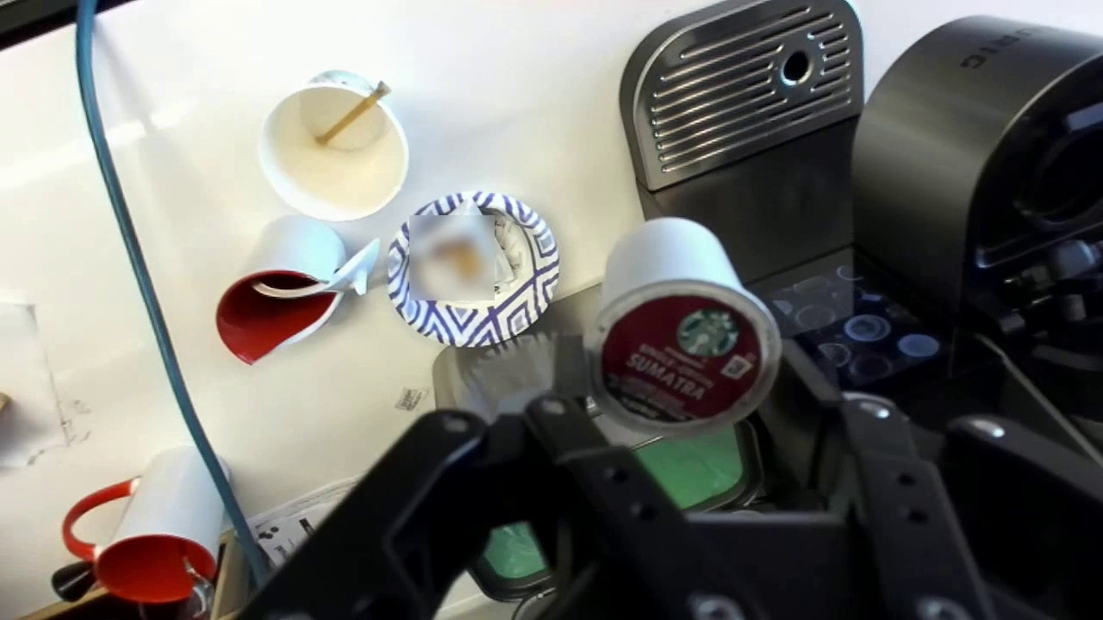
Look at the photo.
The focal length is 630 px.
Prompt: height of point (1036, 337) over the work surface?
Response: around 32.8 cm

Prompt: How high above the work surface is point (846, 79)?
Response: around 3.9 cm

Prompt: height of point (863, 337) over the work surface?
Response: around 28.3 cm

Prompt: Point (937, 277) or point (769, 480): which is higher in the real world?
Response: point (937, 277)

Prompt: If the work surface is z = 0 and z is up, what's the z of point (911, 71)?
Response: around 22.0 cm

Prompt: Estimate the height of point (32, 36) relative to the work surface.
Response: around 0.0 cm

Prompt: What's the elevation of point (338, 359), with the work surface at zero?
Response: around 0.0 cm

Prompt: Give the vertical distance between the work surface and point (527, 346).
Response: around 5.2 cm

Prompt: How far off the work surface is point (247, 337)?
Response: around 9.6 cm

